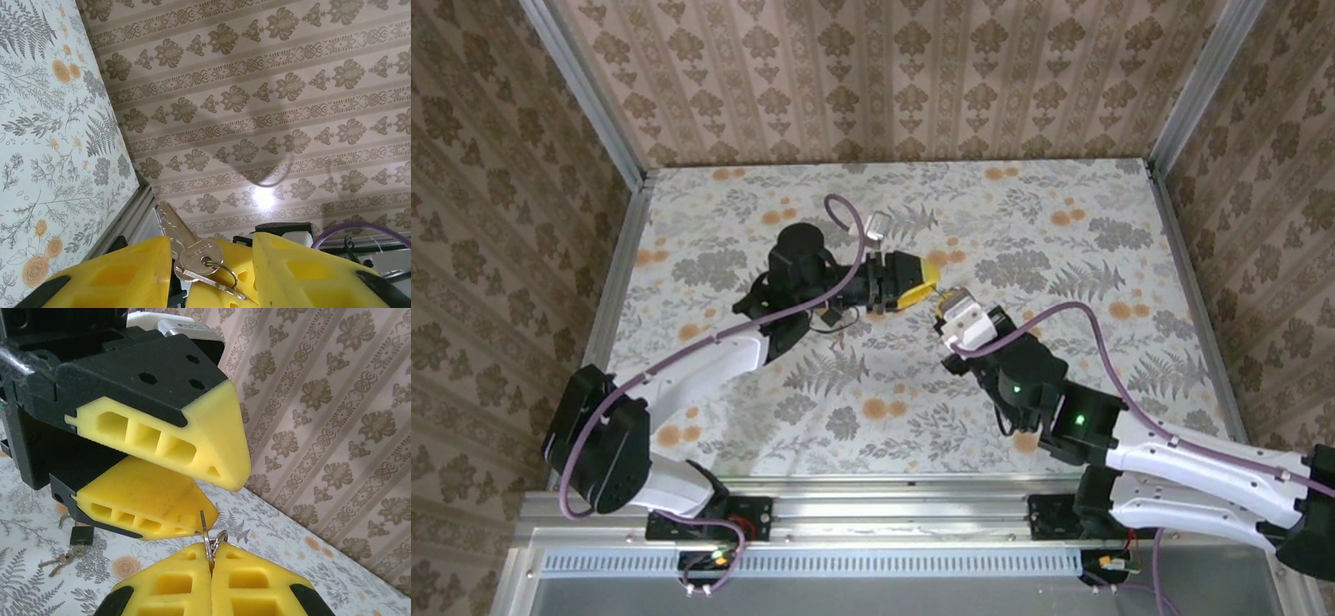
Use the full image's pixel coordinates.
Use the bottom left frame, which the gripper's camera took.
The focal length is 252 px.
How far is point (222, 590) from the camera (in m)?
0.061
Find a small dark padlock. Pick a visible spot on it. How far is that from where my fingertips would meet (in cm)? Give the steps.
Where the fingertips would meet: at (210, 557), depth ≈ 9.3 cm
Small dark padlock: at (81, 534), depth ≈ 37.8 cm
Ahead = object depth - fingertip depth = 37.8 - 9.3 = 28.5 cm
Right of the fingertips ≈ -19.3 cm
Down from the fingertips ≈ 7.4 cm
Straight-line distance = sqrt(ahead^2 + right^2 + down^2) = sqrt(28.5^2 + (-19.3)^2 + 7.4^2) = 35.2 cm
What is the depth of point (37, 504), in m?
0.402
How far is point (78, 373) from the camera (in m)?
0.067
